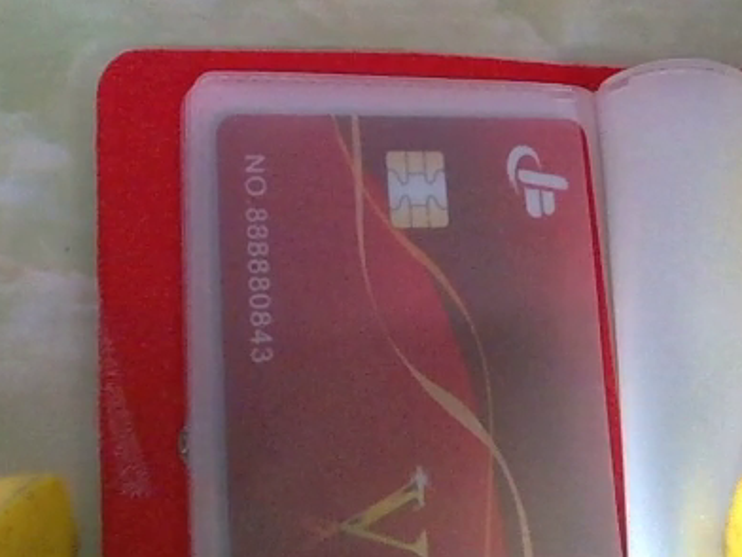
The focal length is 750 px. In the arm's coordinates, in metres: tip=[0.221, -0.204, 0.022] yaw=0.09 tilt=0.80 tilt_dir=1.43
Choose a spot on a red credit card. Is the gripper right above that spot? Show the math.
Red credit card: pixel (388, 406)
Where the gripper would land: (395, 466)
Gap right in the image ≈ -0.001 m
Gap up in the image ≈ 0.007 m
Image right, in the arm's axes = (cos(yaw), sin(yaw)) = (cos(0.09), sin(0.09)) = (0.996, 0.090)
Image up, in the arm's axes = (-sin(yaw), cos(yaw)) = (-0.090, 0.996)
Move = gap right · image right + gap up · image up = -0.001 · (0.996, 0.090) + 0.007 · (-0.090, 0.996) = (-0.002, 0.007) m
New position = tip + move = (0.221, -0.204) + (-0.002, 0.007) = (0.219, -0.197) m
Distance to move = √((-0.002)² + 0.007²) = 0.007 m
Lined up (within 0.02 m)? 0.007 < 0.02, so yes
